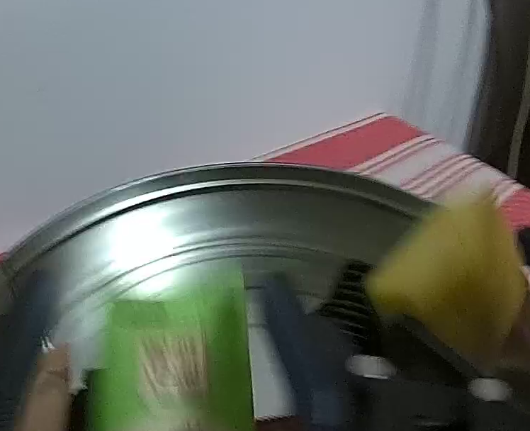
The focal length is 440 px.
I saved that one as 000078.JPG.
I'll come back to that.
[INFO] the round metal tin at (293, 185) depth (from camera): 10.5 inches
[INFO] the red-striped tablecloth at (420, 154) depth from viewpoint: 17.7 inches
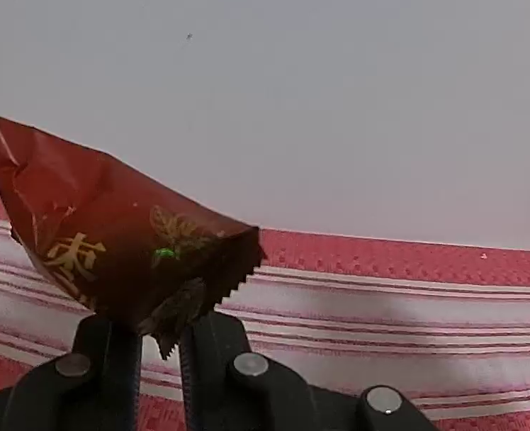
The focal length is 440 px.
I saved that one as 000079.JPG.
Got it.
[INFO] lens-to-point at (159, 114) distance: 11.0 inches
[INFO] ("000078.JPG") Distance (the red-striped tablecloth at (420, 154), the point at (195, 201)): 11.4 inches
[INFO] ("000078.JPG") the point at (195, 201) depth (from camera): 10.2 inches
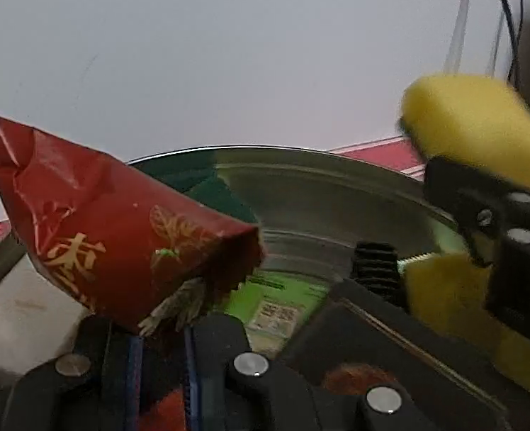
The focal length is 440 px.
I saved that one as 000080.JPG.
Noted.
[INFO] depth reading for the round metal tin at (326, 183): 10.7 inches
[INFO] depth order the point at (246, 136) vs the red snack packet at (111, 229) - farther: The point at (246, 136)
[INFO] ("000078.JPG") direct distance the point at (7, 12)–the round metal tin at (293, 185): 7.9 inches
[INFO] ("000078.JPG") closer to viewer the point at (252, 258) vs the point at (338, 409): The point at (338, 409)
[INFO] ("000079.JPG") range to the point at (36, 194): 3.0 inches
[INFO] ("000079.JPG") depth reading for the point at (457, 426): 7.9 inches
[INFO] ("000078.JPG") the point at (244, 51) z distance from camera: 12.7 inches
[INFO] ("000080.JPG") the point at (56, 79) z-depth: 10.2 inches
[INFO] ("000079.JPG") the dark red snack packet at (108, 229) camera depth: 3.0 inches
